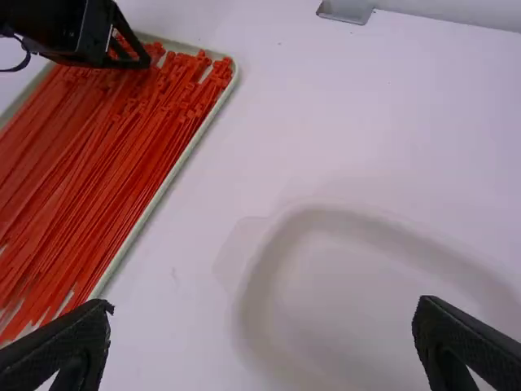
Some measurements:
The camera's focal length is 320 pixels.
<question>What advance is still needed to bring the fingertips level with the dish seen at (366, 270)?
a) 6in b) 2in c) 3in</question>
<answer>a)</answer>
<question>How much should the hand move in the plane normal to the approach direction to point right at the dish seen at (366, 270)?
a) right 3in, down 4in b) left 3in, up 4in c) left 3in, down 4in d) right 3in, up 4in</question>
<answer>a)</answer>
